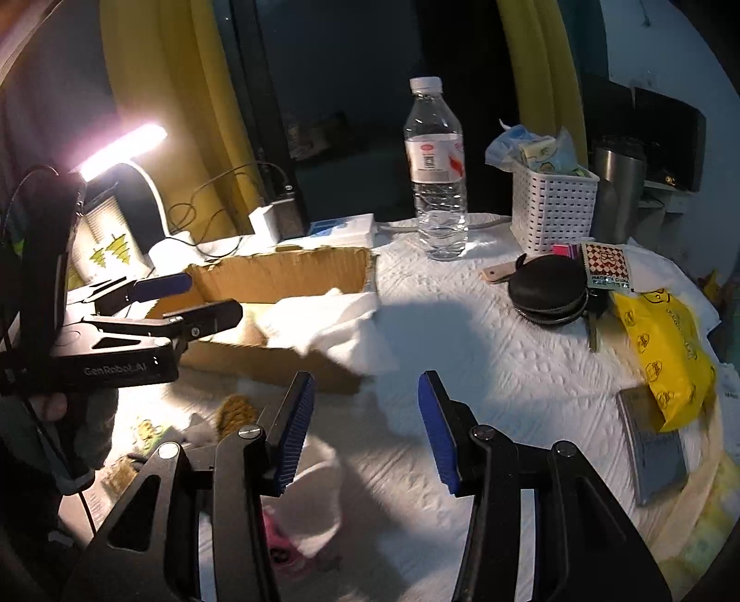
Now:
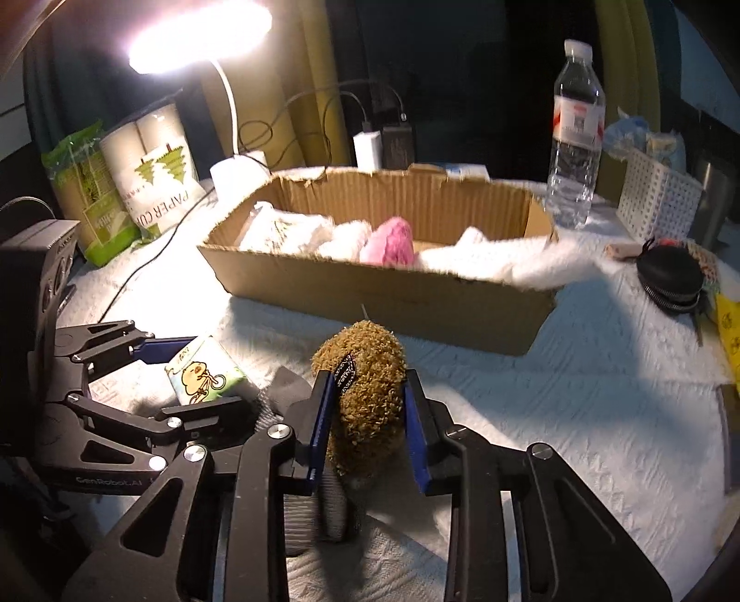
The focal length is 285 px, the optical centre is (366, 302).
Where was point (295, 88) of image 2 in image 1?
[215, 161]
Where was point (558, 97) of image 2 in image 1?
[407, 142]
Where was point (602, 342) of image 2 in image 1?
[446, 372]
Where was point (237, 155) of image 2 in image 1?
[167, 238]
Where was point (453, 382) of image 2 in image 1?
hidden
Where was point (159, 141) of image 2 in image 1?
[105, 232]
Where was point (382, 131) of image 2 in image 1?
[273, 204]
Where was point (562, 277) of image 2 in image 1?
[326, 341]
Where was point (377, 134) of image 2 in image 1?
[269, 208]
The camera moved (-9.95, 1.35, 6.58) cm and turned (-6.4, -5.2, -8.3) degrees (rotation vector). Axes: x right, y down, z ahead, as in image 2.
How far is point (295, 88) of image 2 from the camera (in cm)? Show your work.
Same point in image 1: (215, 161)
Lens distortion: too large to triangulate
Depth by eye ≈ 45.1 cm
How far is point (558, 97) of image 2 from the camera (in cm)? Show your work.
Same point in image 1: (407, 142)
Lens distortion: too large to triangulate
Depth by eye ≈ 18.6 cm
